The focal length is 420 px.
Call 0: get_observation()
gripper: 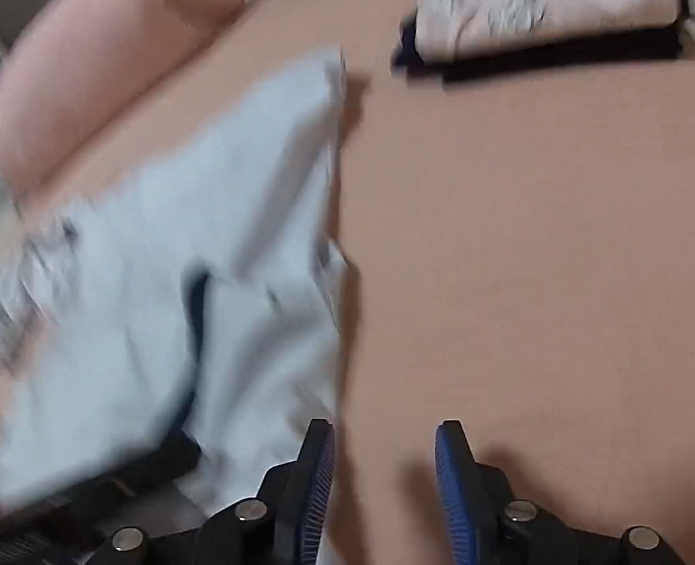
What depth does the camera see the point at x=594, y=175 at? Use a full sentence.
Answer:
In this image, the depth of the point at x=594, y=175 is roughly 18.8 cm.
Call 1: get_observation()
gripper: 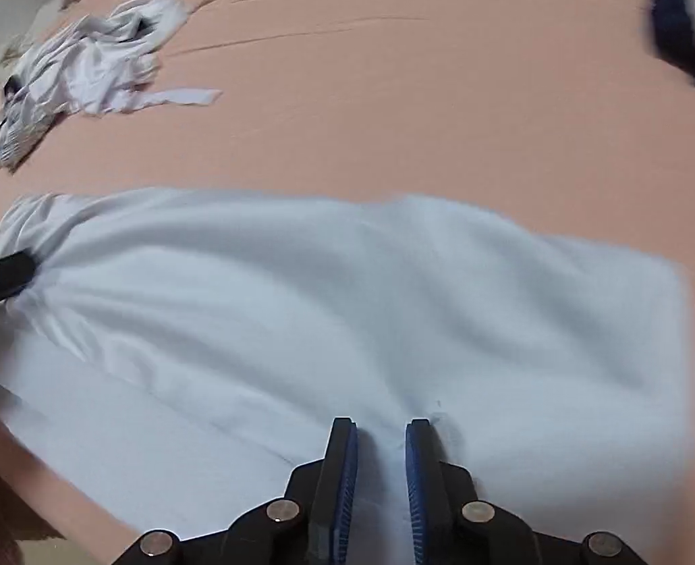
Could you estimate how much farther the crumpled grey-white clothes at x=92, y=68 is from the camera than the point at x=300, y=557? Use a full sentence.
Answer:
The range offset of the crumpled grey-white clothes at x=92, y=68 beyond the point at x=300, y=557 is 28.7 cm.
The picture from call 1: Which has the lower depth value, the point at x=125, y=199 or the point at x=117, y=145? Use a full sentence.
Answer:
Measured from the camera, the closer of the point at x=125, y=199 and the point at x=117, y=145 is the point at x=125, y=199.
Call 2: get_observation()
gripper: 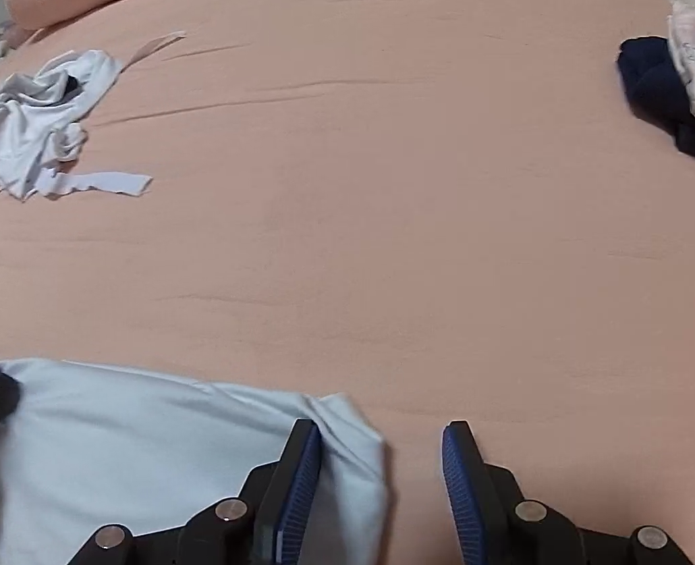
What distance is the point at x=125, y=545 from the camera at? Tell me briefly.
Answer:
The scene depth at the point at x=125, y=545 is 6.1 cm.
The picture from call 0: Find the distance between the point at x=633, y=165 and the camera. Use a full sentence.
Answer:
The distance from the camera to the point at x=633, y=165 is 17.9 cm.
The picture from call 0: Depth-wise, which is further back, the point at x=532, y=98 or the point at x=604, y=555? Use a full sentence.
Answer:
Given the point at x=532, y=98 and the point at x=604, y=555, the farther one from the lens is the point at x=532, y=98.
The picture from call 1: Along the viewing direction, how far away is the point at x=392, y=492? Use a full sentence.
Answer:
Looking through the camera, the point at x=392, y=492 is about 11.1 cm away.
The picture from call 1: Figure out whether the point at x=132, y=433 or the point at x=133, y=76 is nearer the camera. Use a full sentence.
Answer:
Of the point at x=133, y=76 and the point at x=132, y=433, nearest the camera position is the point at x=132, y=433.
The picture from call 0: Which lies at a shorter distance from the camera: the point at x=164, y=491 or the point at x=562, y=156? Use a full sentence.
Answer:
Between the point at x=164, y=491 and the point at x=562, y=156, the one that comes first in depth is the point at x=164, y=491.
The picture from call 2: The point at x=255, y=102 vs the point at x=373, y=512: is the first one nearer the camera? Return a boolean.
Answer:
False
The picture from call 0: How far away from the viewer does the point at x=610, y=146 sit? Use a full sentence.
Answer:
The range from the camera to the point at x=610, y=146 is 19.2 cm.
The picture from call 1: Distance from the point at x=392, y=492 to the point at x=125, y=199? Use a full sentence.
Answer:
The vector from the point at x=125, y=199 to the point at x=392, y=492 has a length of 20.8 cm.
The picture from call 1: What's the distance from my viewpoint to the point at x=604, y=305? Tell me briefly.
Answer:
The depth of the point at x=604, y=305 is 12.2 cm.
